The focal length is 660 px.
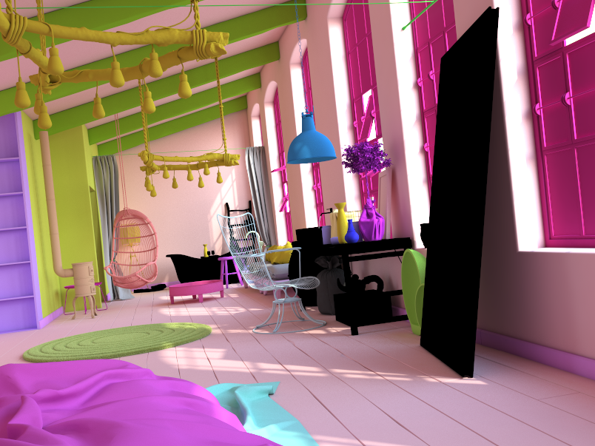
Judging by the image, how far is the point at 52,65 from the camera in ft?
13.7

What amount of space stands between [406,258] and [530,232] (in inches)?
59.3

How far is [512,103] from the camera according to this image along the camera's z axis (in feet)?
14.1

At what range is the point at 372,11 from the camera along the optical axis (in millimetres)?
6475

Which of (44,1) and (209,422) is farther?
(44,1)

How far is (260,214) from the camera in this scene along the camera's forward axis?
1307cm

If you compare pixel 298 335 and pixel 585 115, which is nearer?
pixel 585 115

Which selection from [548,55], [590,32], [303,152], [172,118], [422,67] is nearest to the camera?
[548,55]

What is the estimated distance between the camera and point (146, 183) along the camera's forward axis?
10848mm

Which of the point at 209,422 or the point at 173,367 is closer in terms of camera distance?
the point at 209,422

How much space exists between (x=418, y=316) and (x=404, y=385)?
4.85 feet

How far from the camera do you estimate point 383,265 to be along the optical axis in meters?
6.89

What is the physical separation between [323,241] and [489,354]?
2.86 meters

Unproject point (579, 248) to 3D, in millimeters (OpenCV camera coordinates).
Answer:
(1692, 152, 3947)

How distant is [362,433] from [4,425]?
5.20ft

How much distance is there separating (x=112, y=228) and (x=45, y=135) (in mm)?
3261

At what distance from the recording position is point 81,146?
11.2 metres

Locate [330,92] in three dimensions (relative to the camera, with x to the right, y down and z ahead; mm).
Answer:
(410, -1631, 8204)

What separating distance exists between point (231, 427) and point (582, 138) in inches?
104

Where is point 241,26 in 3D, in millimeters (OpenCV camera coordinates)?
(-742, -2601, 8747)

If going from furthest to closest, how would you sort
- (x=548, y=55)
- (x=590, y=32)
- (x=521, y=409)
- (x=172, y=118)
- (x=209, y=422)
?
1. (x=172, y=118)
2. (x=590, y=32)
3. (x=548, y=55)
4. (x=521, y=409)
5. (x=209, y=422)

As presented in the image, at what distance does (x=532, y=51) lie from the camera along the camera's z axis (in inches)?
168

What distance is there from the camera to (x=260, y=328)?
6.83 m
